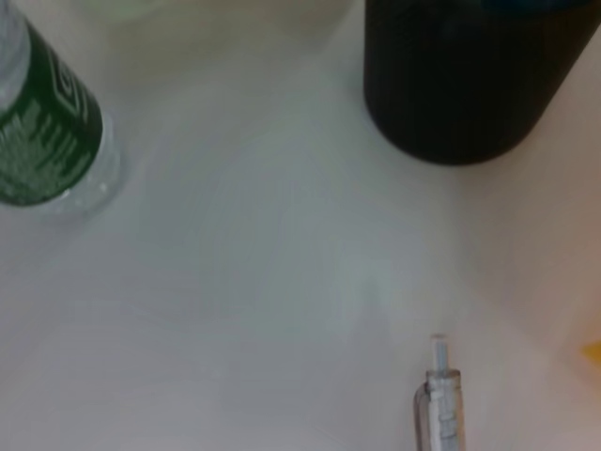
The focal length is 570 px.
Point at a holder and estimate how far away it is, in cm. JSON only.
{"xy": [460, 75], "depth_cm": 18.0}
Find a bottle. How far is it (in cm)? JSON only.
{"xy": [47, 131], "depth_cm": 19.7}
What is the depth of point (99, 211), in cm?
25.3
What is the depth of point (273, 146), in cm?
25.4
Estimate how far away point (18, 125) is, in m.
0.184
